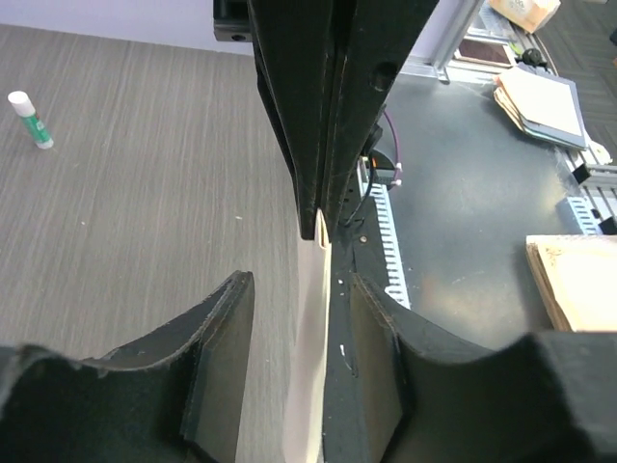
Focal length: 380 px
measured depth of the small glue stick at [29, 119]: 46.9 centimeters
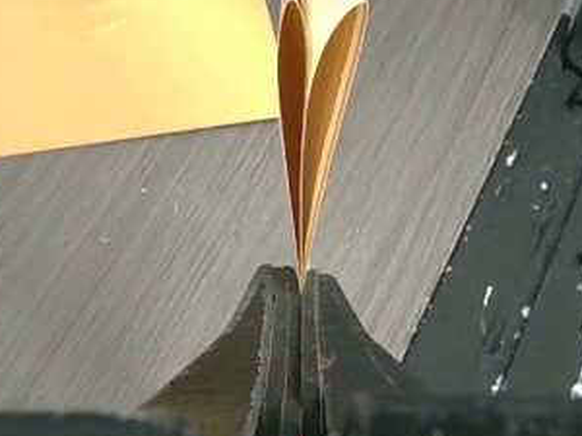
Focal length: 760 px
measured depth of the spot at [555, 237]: 48.4 centimeters
